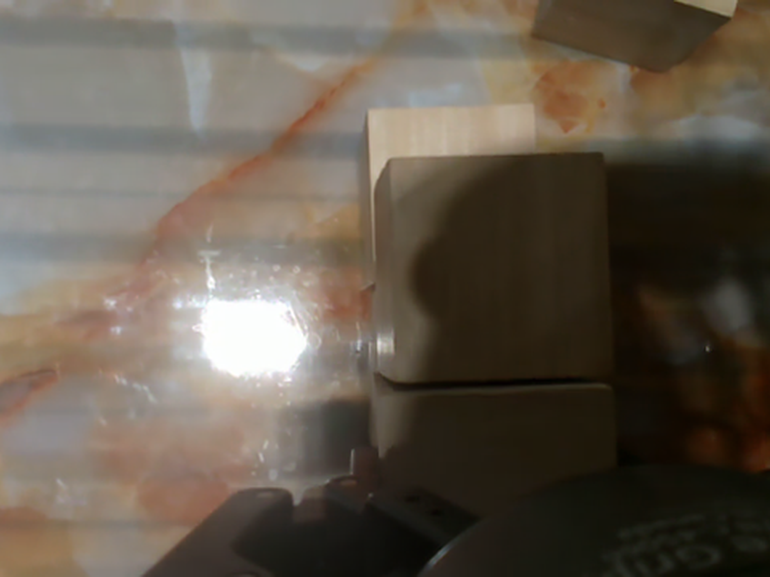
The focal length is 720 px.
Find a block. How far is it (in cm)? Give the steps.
Position in the image: (490, 311)
Edges: (489, 157), (493, 380)
Size in the image = √((493 - 489)² + (380 - 157)²) = 223 px
Real size ≈ 5.9 cm
Distance from the camera = focal length · real size / size in the image = 720 · 5.9 / 223 = 19.0 cm
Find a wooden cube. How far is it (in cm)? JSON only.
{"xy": [446, 130], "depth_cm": 25.2}
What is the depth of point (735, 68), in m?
0.318
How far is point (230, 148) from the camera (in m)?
0.306
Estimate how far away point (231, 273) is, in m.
0.304
